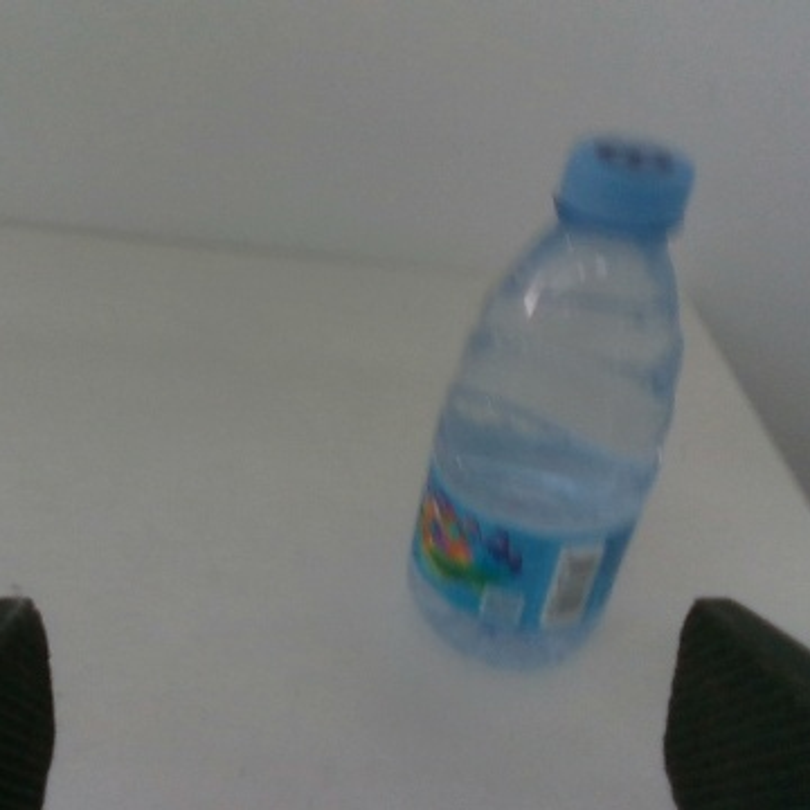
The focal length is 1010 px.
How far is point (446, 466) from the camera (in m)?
0.296
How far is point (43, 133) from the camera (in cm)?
54.1
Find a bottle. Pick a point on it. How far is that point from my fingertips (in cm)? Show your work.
Where the fingertips would meet: at (354, 684), depth: about 11.9 cm
Bottle: at (554, 424), depth: about 27.5 cm
Forward = object depth - fingertip depth = 27.5 - 11.9 = 15.6 cm
Right of the fingertips: about 6.4 cm
Down from the fingertips: about -2.8 cm
Distance = sqrt(forward^2 + right^2 + down^2) = sqrt(15.6^2 + 6.4^2 + (-2.8)^2) = 17.1 cm
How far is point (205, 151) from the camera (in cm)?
54.4
